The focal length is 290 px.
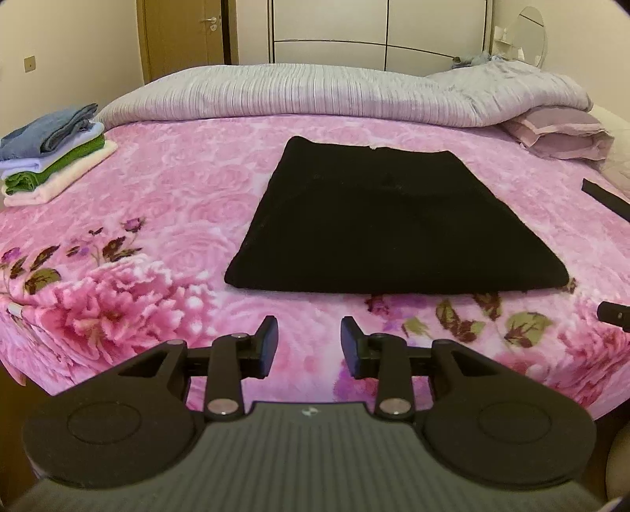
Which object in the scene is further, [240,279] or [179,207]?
[179,207]

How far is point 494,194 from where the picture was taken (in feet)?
1.664

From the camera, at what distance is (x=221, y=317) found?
0.280 meters

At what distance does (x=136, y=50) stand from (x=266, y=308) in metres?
2.299

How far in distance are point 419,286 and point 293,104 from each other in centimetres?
74.4

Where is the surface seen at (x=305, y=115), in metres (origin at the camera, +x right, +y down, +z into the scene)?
(-0.016, -0.434, 0.840)

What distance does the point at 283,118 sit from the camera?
2.682 feet

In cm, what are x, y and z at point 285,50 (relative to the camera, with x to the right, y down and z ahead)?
(-19.2, -156.7, 184.0)

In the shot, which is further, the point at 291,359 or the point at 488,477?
the point at 291,359

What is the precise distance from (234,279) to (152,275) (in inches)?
4.21

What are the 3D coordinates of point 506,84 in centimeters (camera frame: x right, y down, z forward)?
(71.6, -62.6, 75.8)

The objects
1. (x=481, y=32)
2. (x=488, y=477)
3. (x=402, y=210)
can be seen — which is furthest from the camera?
(x=481, y=32)

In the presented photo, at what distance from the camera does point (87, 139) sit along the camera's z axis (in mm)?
565

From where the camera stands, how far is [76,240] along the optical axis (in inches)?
14.45

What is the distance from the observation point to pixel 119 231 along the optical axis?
1.258 ft

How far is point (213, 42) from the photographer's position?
1.621 m

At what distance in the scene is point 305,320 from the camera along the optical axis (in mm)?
283

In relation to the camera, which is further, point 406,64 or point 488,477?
point 406,64

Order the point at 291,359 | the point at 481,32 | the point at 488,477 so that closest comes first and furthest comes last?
the point at 488,477
the point at 291,359
the point at 481,32

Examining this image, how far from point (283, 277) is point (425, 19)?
2.423 m

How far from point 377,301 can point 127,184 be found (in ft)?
1.780

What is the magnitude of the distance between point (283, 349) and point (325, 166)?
1.248ft

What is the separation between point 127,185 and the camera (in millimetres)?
515
